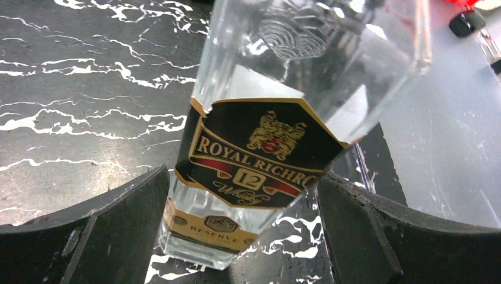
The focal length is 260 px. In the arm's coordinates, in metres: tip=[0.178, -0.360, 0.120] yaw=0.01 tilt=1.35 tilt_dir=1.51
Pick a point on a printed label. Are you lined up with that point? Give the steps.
Printed label: pixel (212, 231)
Going straight down, the gripper lands at: (241, 174)
Error right in the image ~ -0.010 m
Error up in the image ~ -0.030 m
Image right, in the arm's axes = (cos(yaw), sin(yaw)) = (cos(0.01), sin(0.01)) = (1.000, 0.010)
Image up, in the arm's axes = (-sin(yaw), cos(yaw)) = (-0.010, 1.000)
Move = error right * image right + error up * image up = -0.010 * (1.000, 0.010) + (-0.030) * (-0.010, 1.000) = (-0.010, -0.030) m
Target = tip + move = (0.178, -0.360) + (-0.010, -0.030) = (0.168, -0.390) m
Length of the move = sqrt((-0.010)**2 + (-0.030)**2) = 0.032 m
Lined up (within 0.02 m)? 0.032 >= 0.02, so no
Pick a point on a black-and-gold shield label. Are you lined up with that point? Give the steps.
Black-and-gold shield label: pixel (260, 146)
Going straight down, the gripper lands at: (241, 174)
Error right in the image ~ -0.009 m, after correcting for the viewing angle (in raw pixels, the point is right of the landing spot)
Error up in the image ~ -0.007 m, after correcting for the viewing angle (in raw pixels, the point is above the landing spot)
Image right, in the arm's axes = (cos(yaw), sin(yaw)) = (cos(0.01), sin(0.01)) = (1.000, 0.010)
Image up, in the arm's axes = (-sin(yaw), cos(yaw)) = (-0.010, 1.000)
Move = error right * image right + error up * image up = -0.009 * (1.000, 0.010) + (-0.007) * (-0.010, 1.000) = (-0.009, -0.007) m
Target = tip + move = (0.178, -0.360) + (-0.009, -0.007) = (0.169, -0.367) m
Length of the move = sqrt((-0.009)**2 + (-0.007)**2) = 0.011 m
Lined up (within 0.02 m)? 0.011 < 0.02, so yes
